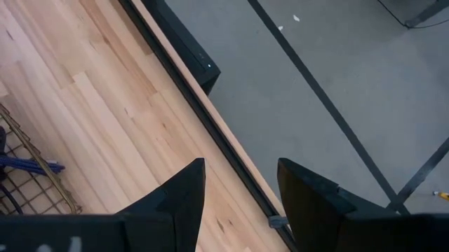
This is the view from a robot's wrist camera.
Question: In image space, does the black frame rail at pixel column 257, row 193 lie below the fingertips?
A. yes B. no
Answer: A

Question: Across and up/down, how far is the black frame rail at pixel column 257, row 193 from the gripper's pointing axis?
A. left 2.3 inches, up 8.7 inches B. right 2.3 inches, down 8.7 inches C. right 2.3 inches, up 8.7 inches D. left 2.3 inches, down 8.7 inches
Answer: B

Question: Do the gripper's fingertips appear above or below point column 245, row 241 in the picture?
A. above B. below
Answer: A

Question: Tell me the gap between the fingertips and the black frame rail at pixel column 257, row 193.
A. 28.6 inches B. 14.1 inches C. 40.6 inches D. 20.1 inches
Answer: B

